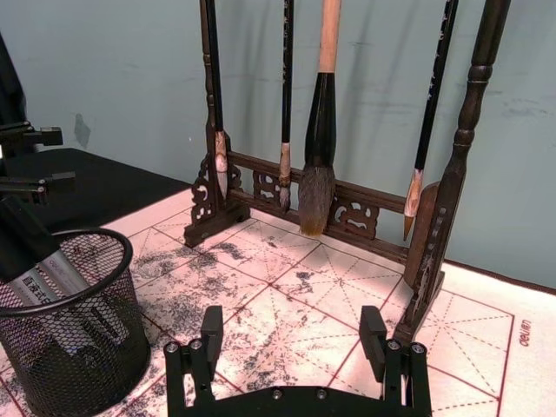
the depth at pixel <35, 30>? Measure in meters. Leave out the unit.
0.694
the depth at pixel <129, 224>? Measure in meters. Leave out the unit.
0.455
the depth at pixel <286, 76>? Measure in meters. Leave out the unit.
0.289
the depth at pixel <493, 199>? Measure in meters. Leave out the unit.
0.341
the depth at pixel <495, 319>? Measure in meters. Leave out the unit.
0.299
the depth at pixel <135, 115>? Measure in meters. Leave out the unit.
0.621
